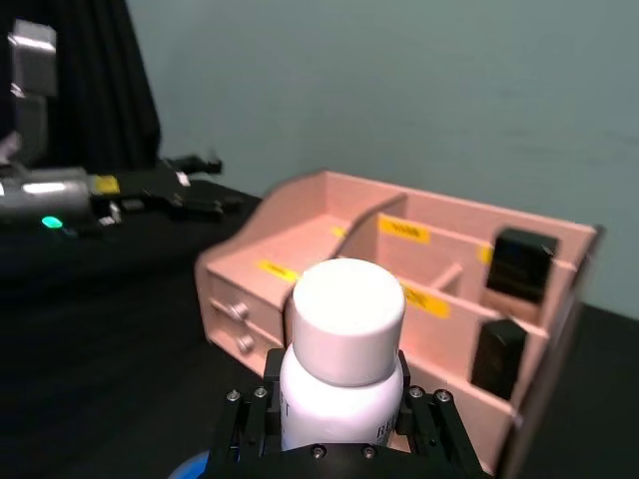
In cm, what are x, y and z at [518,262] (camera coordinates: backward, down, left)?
(-25.5, 1.5, -13.2)

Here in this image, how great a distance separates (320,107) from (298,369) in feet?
1.863

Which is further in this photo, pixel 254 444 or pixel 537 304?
pixel 537 304

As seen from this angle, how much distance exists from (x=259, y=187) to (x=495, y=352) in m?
0.655

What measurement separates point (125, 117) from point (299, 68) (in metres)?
0.533

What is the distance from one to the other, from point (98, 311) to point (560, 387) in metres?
0.470

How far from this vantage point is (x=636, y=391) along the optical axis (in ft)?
1.070

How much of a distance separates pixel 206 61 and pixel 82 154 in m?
0.415

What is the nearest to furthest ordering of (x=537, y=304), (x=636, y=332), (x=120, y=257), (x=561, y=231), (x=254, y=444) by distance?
(x=254, y=444), (x=537, y=304), (x=561, y=231), (x=636, y=332), (x=120, y=257)

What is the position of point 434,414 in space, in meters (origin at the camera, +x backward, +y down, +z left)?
(-0.137, 0.061, -0.041)

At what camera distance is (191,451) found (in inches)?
11.07

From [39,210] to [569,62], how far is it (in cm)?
53.7

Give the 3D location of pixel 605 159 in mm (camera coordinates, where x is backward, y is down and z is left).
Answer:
(-401, -83, -297)

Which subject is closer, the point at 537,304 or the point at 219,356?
the point at 537,304

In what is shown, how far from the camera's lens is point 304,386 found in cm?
12.0

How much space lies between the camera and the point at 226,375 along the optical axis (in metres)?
0.349

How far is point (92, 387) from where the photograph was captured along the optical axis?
338 mm

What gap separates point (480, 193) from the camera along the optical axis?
0.500 m

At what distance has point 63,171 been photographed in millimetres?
380

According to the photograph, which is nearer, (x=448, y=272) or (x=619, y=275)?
(x=448, y=272)

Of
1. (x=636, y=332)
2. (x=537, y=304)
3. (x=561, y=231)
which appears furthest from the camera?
(x=636, y=332)

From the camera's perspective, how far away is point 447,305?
0.270 m

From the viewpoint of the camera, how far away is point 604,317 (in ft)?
1.380
